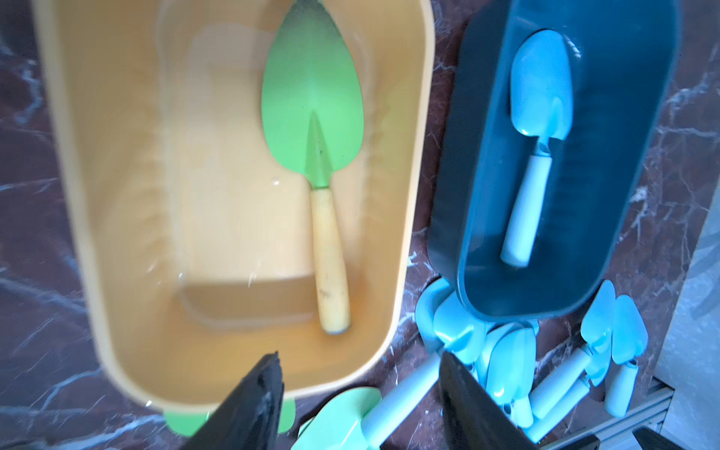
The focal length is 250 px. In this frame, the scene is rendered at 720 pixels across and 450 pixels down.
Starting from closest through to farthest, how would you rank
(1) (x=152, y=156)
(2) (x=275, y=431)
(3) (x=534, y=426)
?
(2) (x=275, y=431) < (1) (x=152, y=156) < (3) (x=534, y=426)

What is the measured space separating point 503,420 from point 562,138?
262mm

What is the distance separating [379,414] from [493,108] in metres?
0.266

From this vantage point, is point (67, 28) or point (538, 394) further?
point (538, 394)

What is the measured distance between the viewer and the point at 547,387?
0.343m

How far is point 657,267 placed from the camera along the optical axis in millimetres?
380

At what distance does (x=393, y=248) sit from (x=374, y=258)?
0.028 metres

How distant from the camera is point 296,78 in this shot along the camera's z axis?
0.549ft

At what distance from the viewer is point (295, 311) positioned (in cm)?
21.2

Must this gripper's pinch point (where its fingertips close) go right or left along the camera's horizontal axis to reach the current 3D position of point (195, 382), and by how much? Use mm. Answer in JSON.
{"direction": "left", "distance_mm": 101}

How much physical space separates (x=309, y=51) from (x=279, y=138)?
55 millimetres

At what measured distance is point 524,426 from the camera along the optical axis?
329 millimetres

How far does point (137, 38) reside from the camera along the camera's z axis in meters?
0.141

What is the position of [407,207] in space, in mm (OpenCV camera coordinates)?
(30, -9, 155)

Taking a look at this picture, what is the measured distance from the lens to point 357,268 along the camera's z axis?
21.5cm

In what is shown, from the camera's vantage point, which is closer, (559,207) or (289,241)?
(289,241)

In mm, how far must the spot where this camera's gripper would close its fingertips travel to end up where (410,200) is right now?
93

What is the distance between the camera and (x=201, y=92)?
16.2cm

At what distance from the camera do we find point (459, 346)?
25.2 centimetres

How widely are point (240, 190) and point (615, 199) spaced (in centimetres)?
32.1

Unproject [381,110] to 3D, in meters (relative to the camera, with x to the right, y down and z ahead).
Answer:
(0.016, -0.076, 0.181)

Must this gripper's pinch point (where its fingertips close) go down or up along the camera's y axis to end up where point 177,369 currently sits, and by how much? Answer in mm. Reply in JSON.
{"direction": "down", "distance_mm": 33}

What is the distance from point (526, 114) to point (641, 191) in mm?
245

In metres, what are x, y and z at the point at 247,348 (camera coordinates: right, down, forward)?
(-0.081, 0.086, 0.184)

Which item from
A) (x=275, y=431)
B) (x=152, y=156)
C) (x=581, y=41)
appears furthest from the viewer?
(x=581, y=41)

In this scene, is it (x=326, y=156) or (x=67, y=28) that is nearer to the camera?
(x=67, y=28)

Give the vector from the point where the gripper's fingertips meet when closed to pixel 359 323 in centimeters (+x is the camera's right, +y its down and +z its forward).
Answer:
(0.1, 2.2, 9.9)
